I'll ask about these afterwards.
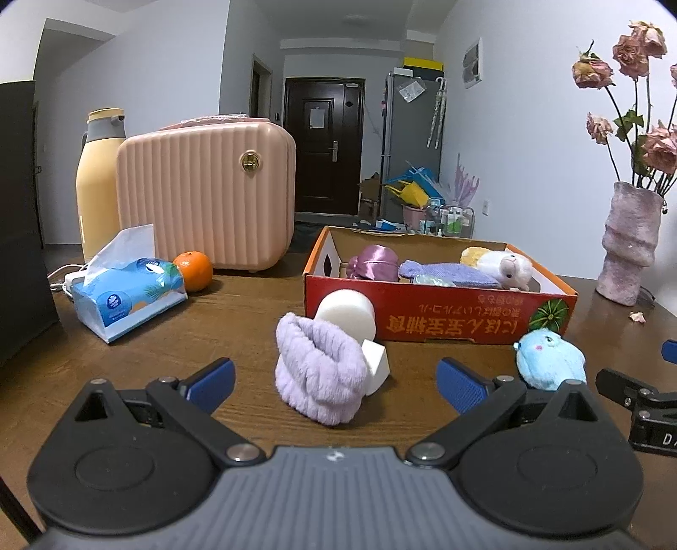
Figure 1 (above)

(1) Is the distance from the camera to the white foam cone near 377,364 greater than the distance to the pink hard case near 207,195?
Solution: nope
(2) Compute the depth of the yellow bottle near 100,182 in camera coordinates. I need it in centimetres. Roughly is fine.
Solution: roughly 44 cm
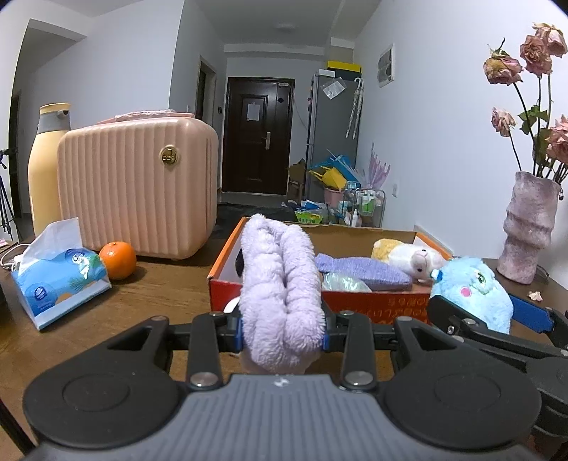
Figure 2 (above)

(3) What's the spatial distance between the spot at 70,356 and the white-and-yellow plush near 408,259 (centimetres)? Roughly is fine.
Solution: roughly 43 cm
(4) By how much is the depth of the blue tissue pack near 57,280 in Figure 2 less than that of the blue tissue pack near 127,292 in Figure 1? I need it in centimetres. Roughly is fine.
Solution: 7 cm
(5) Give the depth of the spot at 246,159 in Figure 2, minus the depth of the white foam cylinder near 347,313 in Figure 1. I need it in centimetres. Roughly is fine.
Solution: 422 cm
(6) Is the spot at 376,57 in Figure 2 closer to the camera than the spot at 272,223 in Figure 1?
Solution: nope
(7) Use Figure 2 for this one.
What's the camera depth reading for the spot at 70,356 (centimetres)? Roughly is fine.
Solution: roughly 19 cm
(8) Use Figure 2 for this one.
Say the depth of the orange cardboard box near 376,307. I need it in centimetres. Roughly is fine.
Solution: roughly 25 cm
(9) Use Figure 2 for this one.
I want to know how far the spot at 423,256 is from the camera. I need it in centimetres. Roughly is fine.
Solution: roughly 31 cm
